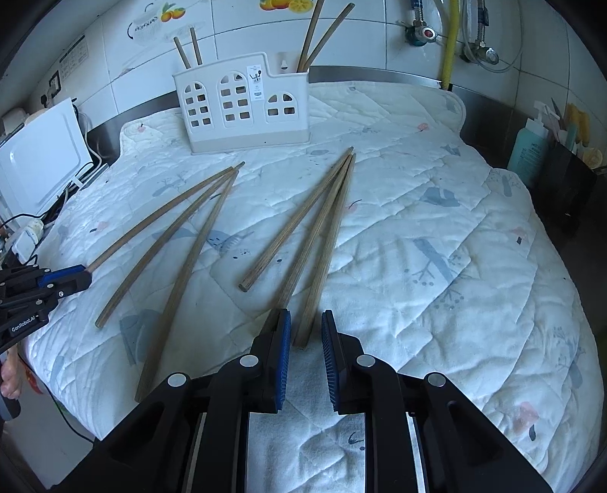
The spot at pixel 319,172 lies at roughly 24.5 centimeters from the camera.
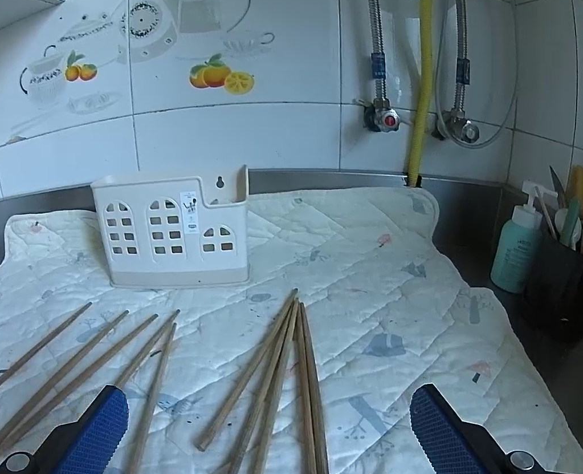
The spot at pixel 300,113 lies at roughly 52.7 centimeters from the camera.
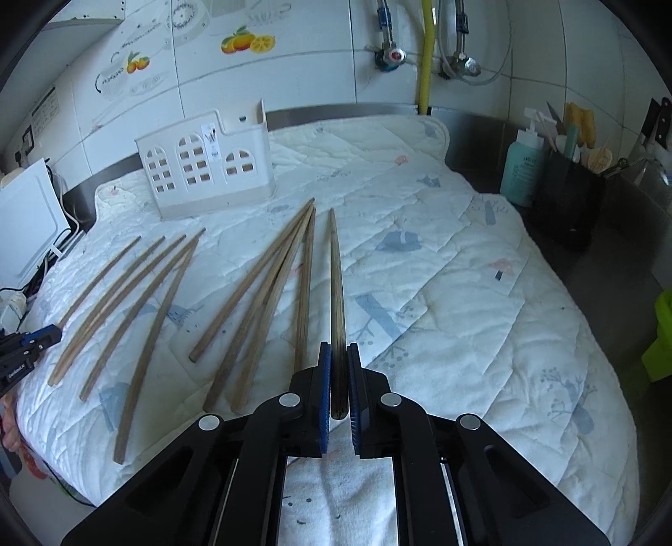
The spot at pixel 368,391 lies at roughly 8.0 centimeters from the camera.
